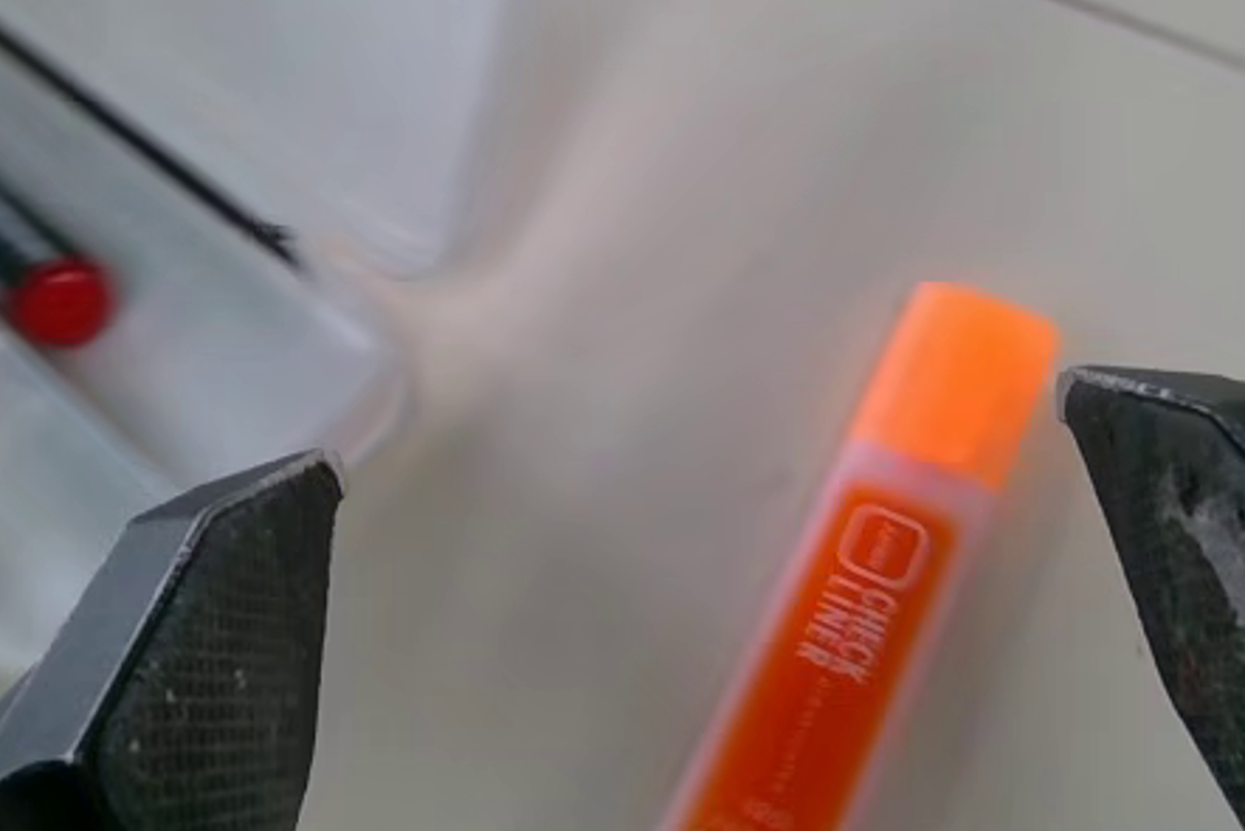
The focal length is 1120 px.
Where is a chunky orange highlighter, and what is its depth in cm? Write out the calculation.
Location: (773, 790)
Edges: (783, 582), (932, 648)
Size in the image = √((932 - 783)² + (648 - 582)²) = 163 px
Physical size ≈ 2.4 cm
Distance = focal length × physical size / size in the image = 1120 × 2.4 / 163 = 16.5 cm
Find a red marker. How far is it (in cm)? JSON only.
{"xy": [54, 297], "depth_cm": 19.4}
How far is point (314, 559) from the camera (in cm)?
9.9
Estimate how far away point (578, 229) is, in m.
0.21
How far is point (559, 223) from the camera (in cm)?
21.6
